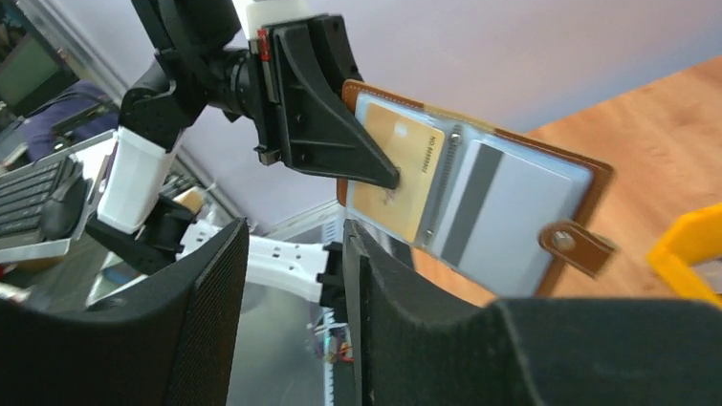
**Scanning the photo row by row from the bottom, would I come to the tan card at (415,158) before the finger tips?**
No.

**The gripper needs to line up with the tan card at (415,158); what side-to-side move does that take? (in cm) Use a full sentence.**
I need to move sideways to line up with the tan card at (415,158), and the move is 6.7 cm to the right.

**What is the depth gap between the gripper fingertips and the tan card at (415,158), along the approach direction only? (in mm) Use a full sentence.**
Only counting the approach direction, the tan card at (415,158) is forward of the fingertip plane by 87 mm.

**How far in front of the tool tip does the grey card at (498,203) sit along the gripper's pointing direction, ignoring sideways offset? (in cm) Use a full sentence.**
Only counting the approach direction, the grey card at (498,203) is forward of the fingertip plane by 5.1 cm.

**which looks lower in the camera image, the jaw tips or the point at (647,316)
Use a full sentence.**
The point at (647,316) is lower in the camera image.

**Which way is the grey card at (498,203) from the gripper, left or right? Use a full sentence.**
Relative to my fingers, the grey card at (498,203) is on my right.

